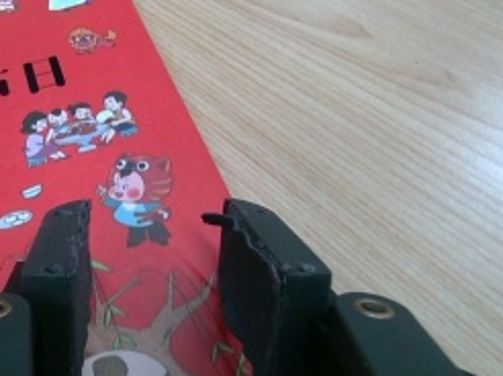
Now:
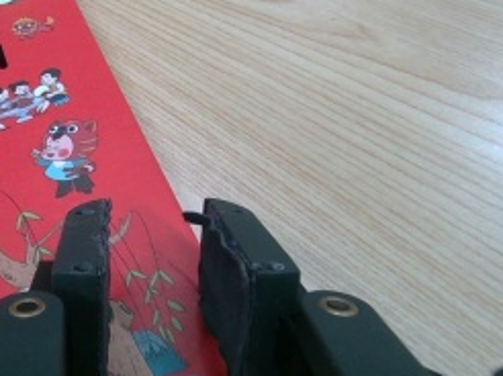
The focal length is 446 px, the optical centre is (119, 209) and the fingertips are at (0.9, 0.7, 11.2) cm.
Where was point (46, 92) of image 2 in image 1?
[110, 119]
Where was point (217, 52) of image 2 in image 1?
[292, 87]
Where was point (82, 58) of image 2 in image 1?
[150, 83]
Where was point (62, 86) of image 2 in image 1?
[128, 114]
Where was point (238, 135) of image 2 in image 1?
[318, 185]
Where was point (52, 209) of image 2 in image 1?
[124, 260]
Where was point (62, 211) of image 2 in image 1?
[134, 264]
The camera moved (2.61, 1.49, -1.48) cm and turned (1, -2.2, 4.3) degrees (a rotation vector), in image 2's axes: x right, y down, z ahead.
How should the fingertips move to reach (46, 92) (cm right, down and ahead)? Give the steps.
Same point in image 1: (110, 119)
Lens distortion: small
Corrected for the turn = (110, 119) rotated by (-1, 2.2, -4.3) degrees = (121, 127)
Shift in x = 121 - 46 = 75 px
Pixels from centre = 121 - 119 = 2 px
Depth = (focal length * move right - pixels from centre * move ahead) / shift = (446 * 2.61 - 2 * (-1.48)) / 75 = (1164.06 - (-2.96)) / 75 = 1167.02 / 75 = 15.6 cm
Right of the camera = (x - centre x) * depth / focal length = (46 - 119) * 15.6 / 446 = -2.6 cm
Down from the camera = (y - centre y) * depth / focal length = (92 - 209) * 15.6 / 446 = -4.1 cm
Offset = (right, down, depth) - fingertips = (-2.6, -4.1, 15.6) - (0.9, 0.7, 11.2) = (-3.5, -4.8, 4.4) cm
Would closing now pinch that exact spot? no
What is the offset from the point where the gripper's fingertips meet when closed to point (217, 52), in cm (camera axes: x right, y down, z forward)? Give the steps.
Same point in image 1: (292, 87)
Lens distortion: small
Corrected for the turn = (292, 87) rotated by (-1, 2.2, -4.3) degrees = (302, 80)
Shift in x = 302 - 217 = 85 px
Pixels from centre = 302 - 119 = 183 px
Depth = (focal length * move right - pixels from centre * move ahead) / shift = (446 * 2.61 - 183 * (-1.48)) / 85 = (1164.06 - (-270.84)) / 85 = 1434.9 / 85 = 16.9 cm
Right of the camera = (x - centre x) * depth / focal length = (217 - 119) * 16.9 / 446 = 3.7 cm
Down from the camera = (y - centre y) * depth / focal length = (52 - 209) * 16.9 / 446 = -5.9 cm
Offset = (right, down, depth) - fingertips = (3.7, -5.9, 16.9) - (0.9, 0.7, 11.2) = (2.8, -6.6, 5.7) cm
Would closing now pinch that exact spot? no
